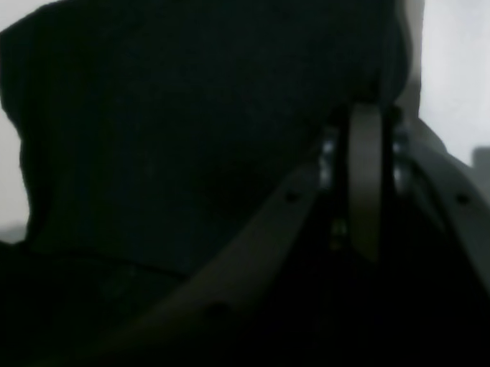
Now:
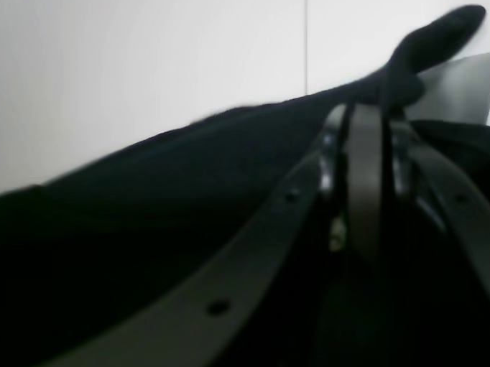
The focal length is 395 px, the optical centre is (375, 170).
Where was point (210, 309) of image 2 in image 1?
on the gripper
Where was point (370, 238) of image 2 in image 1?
on the gripper
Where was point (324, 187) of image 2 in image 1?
on the gripper
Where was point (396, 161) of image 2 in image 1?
on the gripper
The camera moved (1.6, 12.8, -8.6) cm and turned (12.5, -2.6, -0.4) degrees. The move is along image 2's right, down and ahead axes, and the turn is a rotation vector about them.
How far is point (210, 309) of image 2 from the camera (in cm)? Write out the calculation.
Same point in image 1: it moves with the camera, so can't triangulate
Depth ≈ 5.7 cm
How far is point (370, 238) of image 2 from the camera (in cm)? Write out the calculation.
Same point in image 1: it moves with the camera, so can't triangulate
Depth ≈ 9.9 cm
